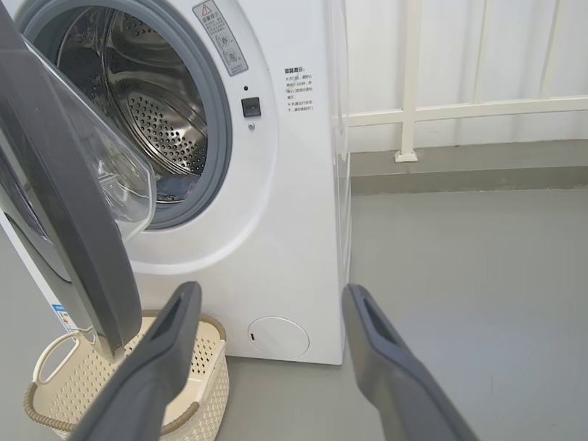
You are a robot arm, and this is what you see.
closer one (the surface at [501, 86], the steel drum at [159, 127])	the steel drum at [159, 127]
more remote of the surface at [214, 51] and the surface at [424, 343]	the surface at [424, 343]
distance camera to the surface at [211, 45]	38.7 centimeters
the surface at [261, 295] depth estimate	52.5 centimeters
Euclidean the steel drum at [159, 127]–the surface at [424, 343]	64.5 centimeters
